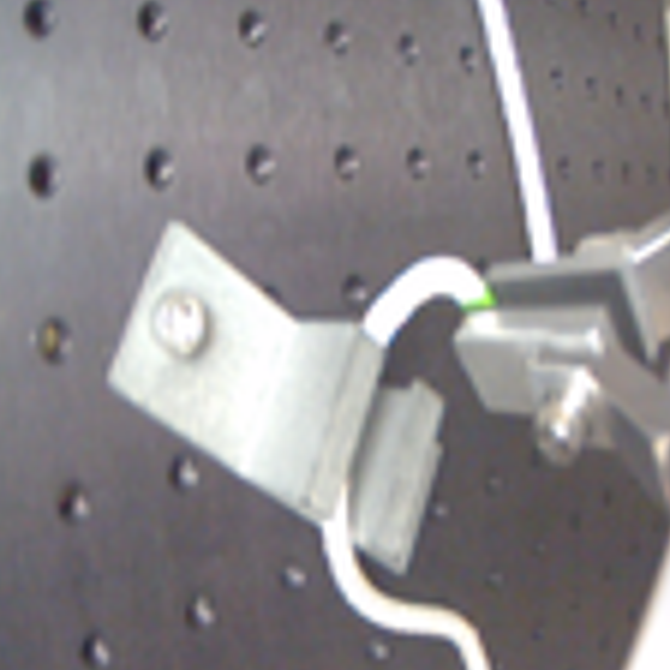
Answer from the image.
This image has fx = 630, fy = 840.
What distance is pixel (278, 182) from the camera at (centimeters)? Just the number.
14.4

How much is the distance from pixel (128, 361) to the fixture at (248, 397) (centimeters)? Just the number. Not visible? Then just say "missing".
2.8

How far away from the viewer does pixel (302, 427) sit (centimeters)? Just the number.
12.5

